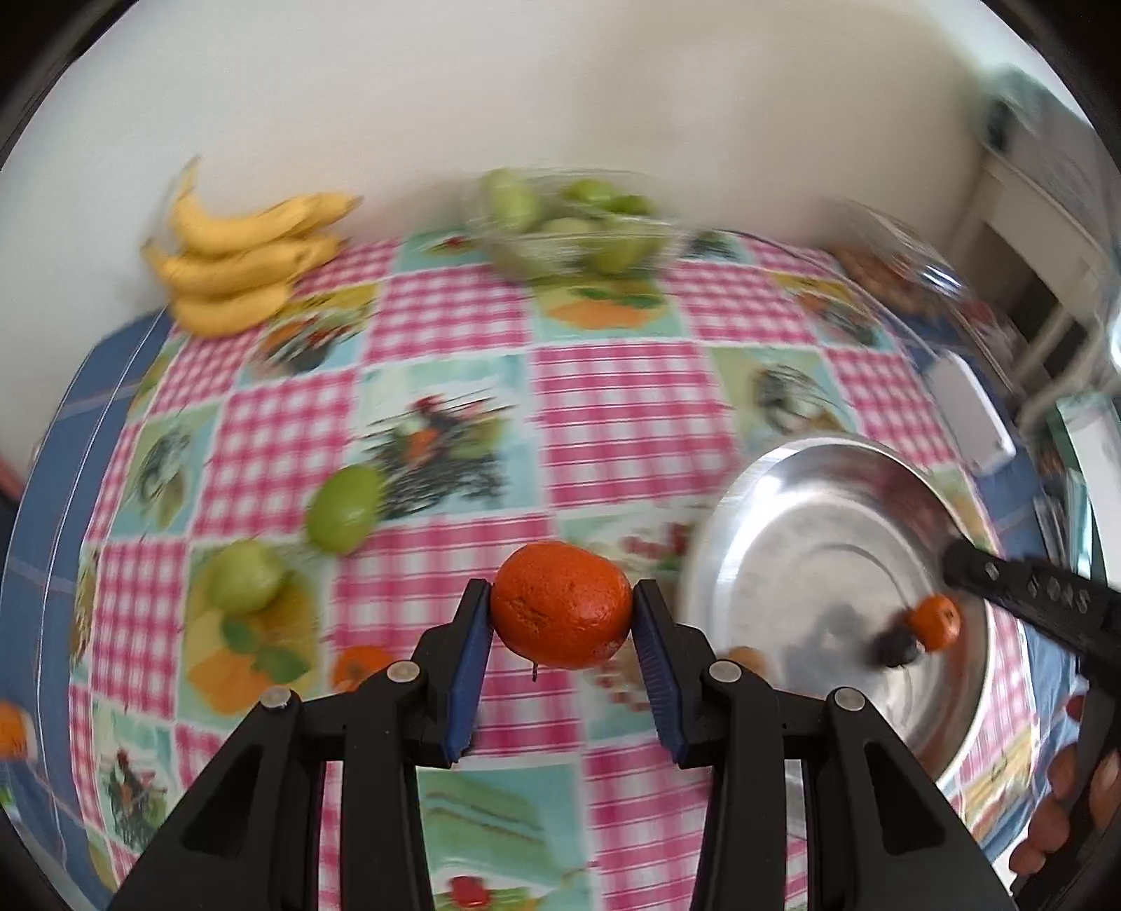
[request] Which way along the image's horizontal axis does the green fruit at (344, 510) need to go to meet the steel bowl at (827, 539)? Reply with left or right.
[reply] right
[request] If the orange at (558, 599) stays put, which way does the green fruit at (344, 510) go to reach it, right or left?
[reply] right
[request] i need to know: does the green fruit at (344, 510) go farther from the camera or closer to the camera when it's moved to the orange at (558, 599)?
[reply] closer
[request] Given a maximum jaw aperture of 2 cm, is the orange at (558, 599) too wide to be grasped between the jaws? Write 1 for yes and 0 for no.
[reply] 1
